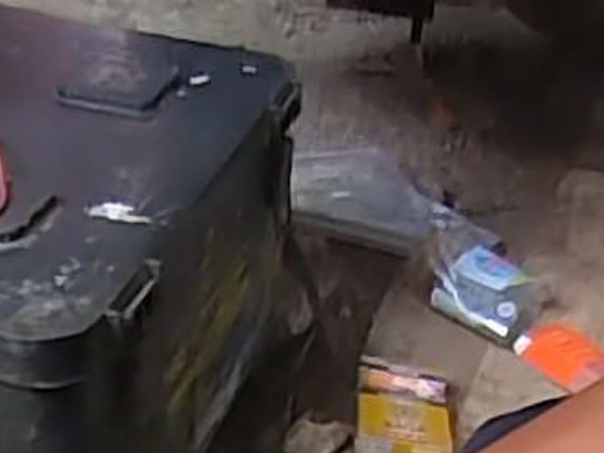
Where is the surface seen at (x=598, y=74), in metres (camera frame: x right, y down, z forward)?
(0.405, -0.206, 1.489)

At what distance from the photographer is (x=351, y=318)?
0.931 m

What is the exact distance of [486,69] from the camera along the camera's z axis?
1492 millimetres

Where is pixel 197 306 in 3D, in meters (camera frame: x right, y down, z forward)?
(-0.067, 0.051, 0.682)

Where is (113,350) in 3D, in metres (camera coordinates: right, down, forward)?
(-0.095, 0.063, 0.537)

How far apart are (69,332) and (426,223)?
1.996ft

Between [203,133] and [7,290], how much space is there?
210 millimetres

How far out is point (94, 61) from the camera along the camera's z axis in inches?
30.45

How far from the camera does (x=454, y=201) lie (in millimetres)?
1148

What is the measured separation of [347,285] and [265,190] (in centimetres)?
22.7

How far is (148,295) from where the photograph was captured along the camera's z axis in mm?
556

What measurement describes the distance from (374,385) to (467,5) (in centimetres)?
106.8

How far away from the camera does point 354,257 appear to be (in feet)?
3.286

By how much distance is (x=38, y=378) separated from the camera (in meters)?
0.507

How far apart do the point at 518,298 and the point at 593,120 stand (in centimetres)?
55.1

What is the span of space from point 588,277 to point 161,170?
0.537 metres

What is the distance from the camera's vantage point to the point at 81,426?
54.3 centimetres

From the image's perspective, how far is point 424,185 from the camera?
1157mm
